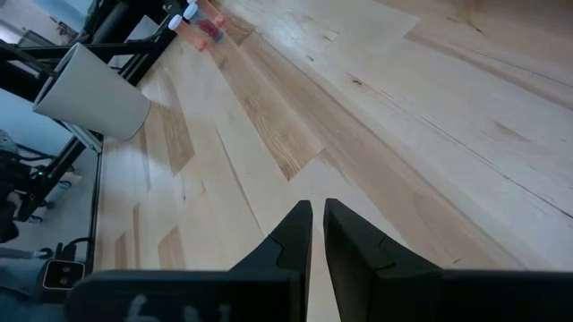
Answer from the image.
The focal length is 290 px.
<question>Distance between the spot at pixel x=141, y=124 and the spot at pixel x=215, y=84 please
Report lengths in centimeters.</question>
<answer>It comes to 20.1 cm.</answer>
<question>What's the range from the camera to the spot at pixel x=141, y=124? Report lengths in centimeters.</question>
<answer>Maybe 52.5 cm.</answer>
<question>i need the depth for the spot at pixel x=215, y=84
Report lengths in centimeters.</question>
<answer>That's 41.5 cm.</answer>
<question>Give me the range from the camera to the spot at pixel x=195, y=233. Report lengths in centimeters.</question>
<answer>Maybe 29.8 cm.</answer>
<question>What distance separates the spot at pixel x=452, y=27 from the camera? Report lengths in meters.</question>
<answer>I'd say 0.215 m.</answer>
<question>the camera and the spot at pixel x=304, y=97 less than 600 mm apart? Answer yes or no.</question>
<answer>yes</answer>
